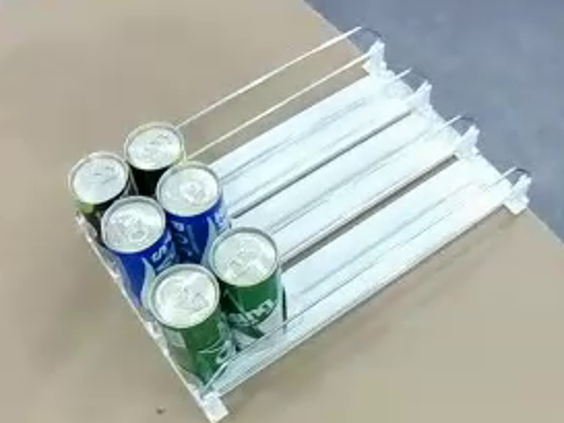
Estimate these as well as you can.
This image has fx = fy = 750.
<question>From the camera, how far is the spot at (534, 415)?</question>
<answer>Around 61.1 cm</answer>
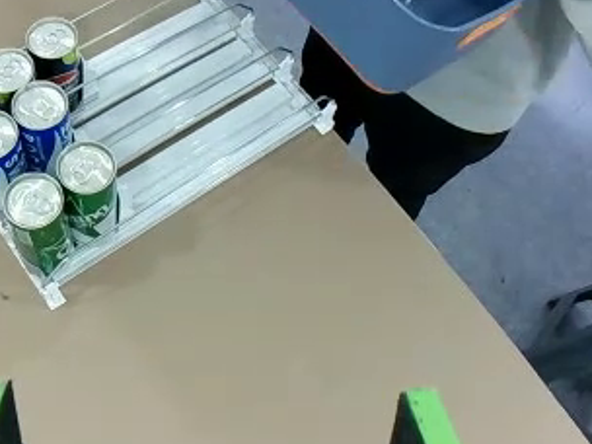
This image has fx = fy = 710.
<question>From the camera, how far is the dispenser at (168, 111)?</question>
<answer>Around 76.8 cm</answer>
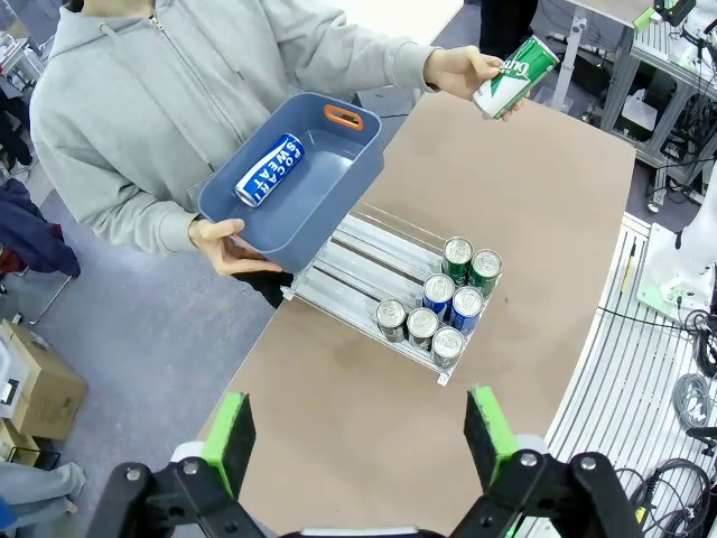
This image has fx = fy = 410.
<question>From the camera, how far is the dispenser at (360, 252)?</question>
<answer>Around 85.6 cm</answer>
